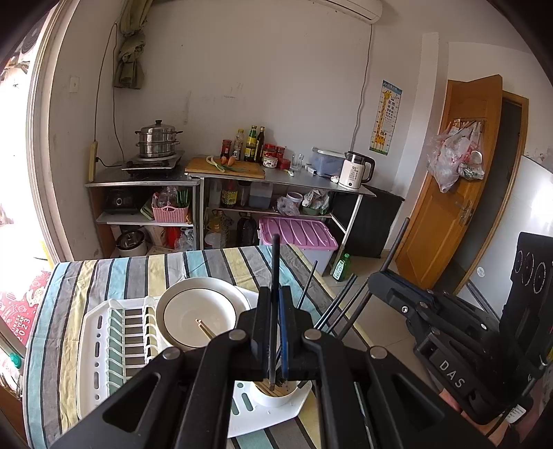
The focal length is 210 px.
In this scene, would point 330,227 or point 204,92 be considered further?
point 330,227

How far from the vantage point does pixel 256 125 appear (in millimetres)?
1368

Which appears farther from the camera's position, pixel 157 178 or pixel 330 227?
pixel 330 227

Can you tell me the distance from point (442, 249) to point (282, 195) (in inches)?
52.40

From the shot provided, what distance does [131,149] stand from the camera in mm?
1219

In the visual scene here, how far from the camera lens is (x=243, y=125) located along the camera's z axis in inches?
53.23

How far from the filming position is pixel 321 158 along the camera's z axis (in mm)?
1382

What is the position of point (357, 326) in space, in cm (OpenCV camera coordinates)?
(18.8, 20.0, 42.0)

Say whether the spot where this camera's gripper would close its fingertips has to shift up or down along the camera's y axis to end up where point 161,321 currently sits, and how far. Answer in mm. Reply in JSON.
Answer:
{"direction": "down", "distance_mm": 93}

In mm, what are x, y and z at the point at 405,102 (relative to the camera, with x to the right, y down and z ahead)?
(1235, -1261, 1388)

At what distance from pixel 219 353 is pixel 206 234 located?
1443mm

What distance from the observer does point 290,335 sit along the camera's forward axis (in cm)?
7.8

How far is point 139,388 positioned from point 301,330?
6.7 cm

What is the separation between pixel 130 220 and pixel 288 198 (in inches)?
43.87

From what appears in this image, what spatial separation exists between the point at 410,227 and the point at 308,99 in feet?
5.015

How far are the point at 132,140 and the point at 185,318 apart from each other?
4.934 ft

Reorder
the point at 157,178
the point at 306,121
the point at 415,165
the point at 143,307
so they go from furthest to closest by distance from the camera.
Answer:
the point at 415,165
the point at 306,121
the point at 157,178
the point at 143,307

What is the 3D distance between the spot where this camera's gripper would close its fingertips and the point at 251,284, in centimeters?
36.9

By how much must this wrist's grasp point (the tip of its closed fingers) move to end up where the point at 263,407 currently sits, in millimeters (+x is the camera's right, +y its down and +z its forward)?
(-15, 222, 115)

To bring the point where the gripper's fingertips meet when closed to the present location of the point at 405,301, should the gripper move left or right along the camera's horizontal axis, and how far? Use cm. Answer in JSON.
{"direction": "right", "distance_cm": 9.2}

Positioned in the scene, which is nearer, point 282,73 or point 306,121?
point 282,73

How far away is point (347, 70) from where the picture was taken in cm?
121.3

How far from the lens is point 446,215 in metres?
1.222

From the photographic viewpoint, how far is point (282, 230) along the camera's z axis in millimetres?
1496

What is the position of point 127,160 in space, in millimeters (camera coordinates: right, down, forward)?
(-1093, -579, 1248)

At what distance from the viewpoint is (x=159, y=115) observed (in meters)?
1.165

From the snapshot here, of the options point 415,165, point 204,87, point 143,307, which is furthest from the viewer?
point 415,165
